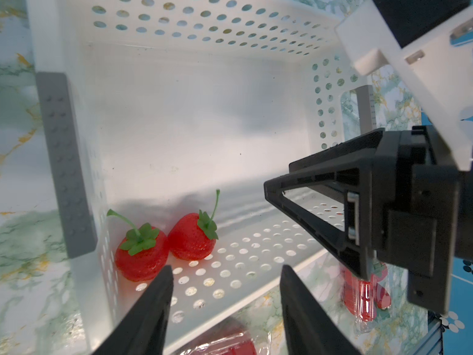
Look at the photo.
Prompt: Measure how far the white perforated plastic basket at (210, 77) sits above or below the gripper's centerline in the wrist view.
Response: up by 6.2 centimetres

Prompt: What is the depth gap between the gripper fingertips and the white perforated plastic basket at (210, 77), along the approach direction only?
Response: 18.1 centimetres

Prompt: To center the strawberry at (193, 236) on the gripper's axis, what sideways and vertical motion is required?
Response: left by 2.5 centimetres, then down by 5.3 centimetres

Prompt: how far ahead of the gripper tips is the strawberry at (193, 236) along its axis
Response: 7.4 centimetres

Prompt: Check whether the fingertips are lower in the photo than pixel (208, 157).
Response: yes

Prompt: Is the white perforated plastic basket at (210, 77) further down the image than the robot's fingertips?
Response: no

